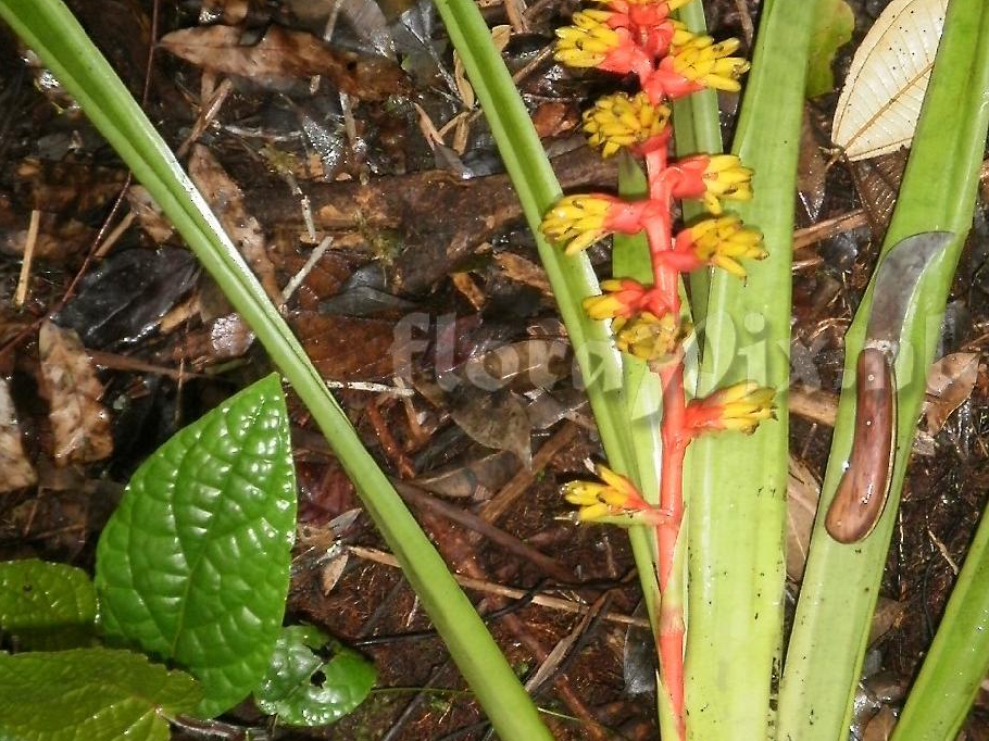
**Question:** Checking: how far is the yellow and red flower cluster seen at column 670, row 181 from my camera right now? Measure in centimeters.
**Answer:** About 52.2cm.

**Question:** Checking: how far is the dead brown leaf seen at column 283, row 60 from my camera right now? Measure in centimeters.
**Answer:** About 72.7cm.

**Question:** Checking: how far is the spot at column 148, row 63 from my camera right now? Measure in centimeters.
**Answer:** About 72.9cm.

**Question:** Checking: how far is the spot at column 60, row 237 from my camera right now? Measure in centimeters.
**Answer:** About 73.8cm.

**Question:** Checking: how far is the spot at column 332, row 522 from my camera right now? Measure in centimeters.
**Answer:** About 72.0cm.

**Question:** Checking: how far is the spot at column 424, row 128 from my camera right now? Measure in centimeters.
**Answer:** About 73.3cm.

